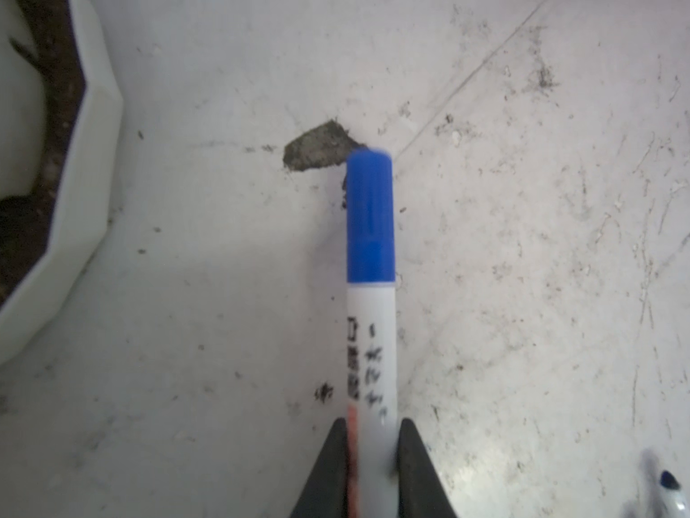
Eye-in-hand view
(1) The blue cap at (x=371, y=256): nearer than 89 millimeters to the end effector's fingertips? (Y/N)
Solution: Y
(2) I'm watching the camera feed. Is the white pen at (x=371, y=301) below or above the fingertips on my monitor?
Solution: above
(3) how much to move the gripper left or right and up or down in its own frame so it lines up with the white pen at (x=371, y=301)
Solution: 2 millimeters to the left; 43 millimeters up
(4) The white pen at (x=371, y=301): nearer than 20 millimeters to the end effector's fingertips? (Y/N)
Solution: N
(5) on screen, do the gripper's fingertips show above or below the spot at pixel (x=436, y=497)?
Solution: above
